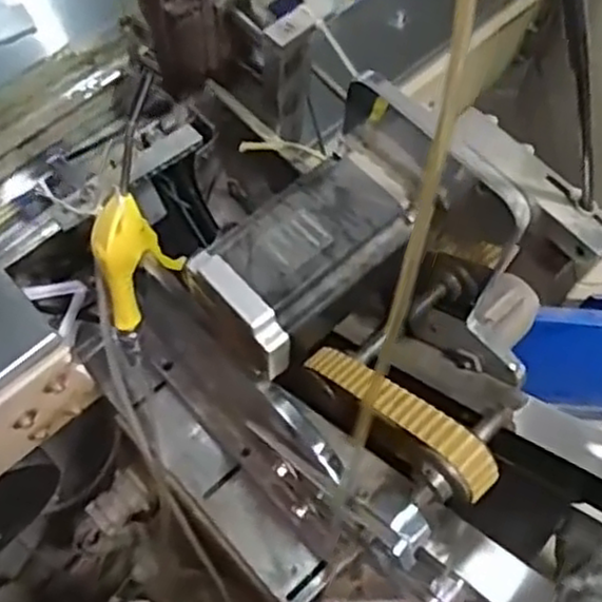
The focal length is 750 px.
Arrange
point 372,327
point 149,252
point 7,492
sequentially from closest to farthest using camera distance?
point 149,252, point 372,327, point 7,492

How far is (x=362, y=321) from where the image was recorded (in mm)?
683

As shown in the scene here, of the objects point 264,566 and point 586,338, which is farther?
point 586,338

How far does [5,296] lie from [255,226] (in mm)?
332

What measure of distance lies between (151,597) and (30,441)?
1.561 feet

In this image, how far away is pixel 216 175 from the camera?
2.484 feet

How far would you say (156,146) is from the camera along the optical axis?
640 millimetres

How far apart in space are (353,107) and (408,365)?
259 millimetres

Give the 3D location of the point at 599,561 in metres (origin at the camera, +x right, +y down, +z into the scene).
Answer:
(0.158, 0.138, 0.397)

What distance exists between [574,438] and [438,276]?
0.656 feet

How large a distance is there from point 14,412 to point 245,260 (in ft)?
1.125

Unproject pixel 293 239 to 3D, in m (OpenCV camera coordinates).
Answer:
(-0.005, -0.040, 0.495)

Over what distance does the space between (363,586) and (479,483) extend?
267 millimetres

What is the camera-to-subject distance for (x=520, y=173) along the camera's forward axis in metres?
0.446

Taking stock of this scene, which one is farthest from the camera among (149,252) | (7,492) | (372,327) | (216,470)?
(7,492)

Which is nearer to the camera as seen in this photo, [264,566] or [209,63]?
[209,63]

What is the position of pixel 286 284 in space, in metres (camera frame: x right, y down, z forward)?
(-0.009, -0.011, 0.478)

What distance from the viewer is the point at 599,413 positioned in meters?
1.209

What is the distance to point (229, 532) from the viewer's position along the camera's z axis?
2.413 ft

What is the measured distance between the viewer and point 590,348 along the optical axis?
116.3cm

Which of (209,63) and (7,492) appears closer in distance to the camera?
(209,63)

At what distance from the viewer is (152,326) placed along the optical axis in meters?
0.763

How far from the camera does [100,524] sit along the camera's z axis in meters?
0.851
